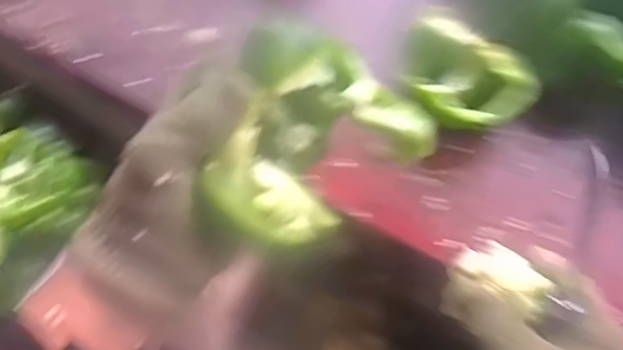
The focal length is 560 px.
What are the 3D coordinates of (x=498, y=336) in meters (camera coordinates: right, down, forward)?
(0.111, 0.096, 0.330)

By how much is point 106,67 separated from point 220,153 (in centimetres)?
31.5

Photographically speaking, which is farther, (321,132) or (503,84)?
(503,84)

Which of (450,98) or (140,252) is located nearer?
(140,252)

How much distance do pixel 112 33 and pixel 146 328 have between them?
1.126ft

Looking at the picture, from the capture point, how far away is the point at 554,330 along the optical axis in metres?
0.32

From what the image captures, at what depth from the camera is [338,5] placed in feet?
2.24

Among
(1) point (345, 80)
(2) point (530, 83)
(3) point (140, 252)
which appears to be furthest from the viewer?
(2) point (530, 83)

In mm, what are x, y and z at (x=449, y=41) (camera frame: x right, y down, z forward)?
(111, -107, 446)

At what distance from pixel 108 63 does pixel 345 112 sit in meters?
0.32

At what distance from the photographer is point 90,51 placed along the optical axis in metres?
0.52

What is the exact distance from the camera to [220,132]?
0.26 metres

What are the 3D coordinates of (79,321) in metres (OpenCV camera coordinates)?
(-0.105, 0.066, 0.252)

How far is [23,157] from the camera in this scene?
513 millimetres

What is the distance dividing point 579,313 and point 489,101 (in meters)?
0.19

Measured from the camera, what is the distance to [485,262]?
1.146 ft

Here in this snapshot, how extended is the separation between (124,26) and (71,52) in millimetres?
55

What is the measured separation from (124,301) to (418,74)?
29.6 centimetres

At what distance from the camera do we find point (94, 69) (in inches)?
20.65

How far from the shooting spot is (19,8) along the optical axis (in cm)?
53.2

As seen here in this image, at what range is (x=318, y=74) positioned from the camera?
279 millimetres

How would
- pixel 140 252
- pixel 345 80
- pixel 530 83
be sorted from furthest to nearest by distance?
pixel 530 83 → pixel 345 80 → pixel 140 252

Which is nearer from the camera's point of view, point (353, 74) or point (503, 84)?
point (353, 74)
